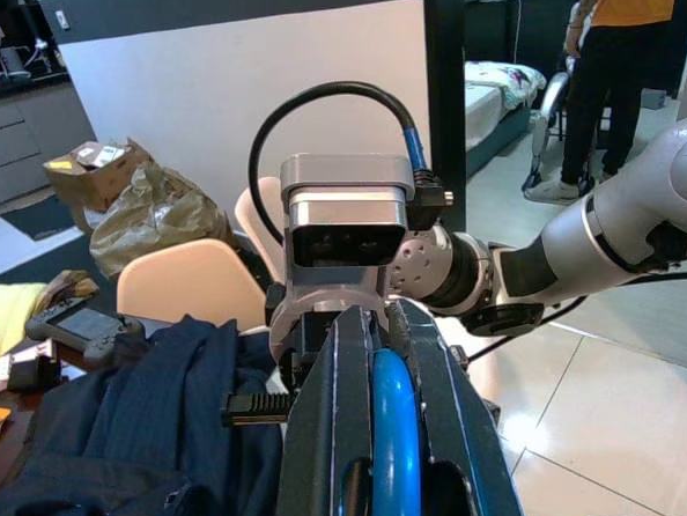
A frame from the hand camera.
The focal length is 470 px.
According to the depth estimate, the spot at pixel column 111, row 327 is 651 millimetres from the camera.
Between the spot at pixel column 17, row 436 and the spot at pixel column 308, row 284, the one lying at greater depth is the spot at pixel column 17, row 436.
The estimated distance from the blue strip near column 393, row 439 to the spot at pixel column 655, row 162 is 274 millimetres.
